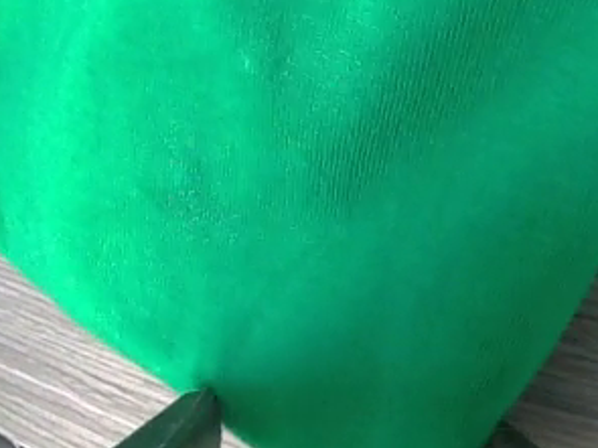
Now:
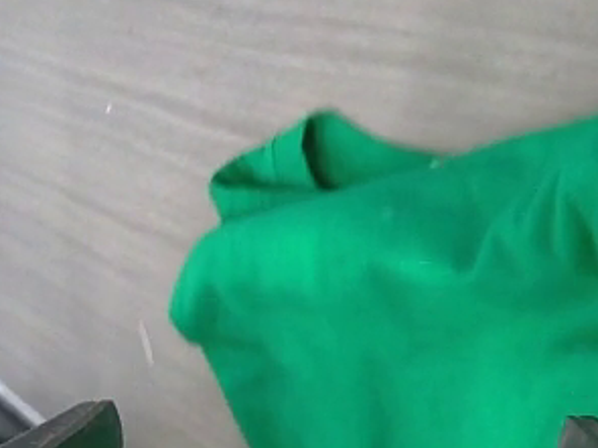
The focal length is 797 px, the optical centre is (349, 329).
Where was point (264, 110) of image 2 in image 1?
out of view
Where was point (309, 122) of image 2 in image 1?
out of view
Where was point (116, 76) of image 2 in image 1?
out of view
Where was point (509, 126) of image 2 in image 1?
out of view
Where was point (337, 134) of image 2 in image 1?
out of view
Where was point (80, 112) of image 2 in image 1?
out of view
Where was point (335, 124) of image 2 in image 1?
out of view
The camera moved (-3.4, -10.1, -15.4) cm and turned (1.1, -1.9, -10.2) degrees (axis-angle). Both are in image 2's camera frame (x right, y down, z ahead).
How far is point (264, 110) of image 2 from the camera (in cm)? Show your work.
Match in image 1: out of view, so can't triangulate
Depth by eye ≈ 33.7 cm
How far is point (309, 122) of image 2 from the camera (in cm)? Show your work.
Match in image 1: out of view, so can't triangulate
Depth by eye ≈ 31.4 cm
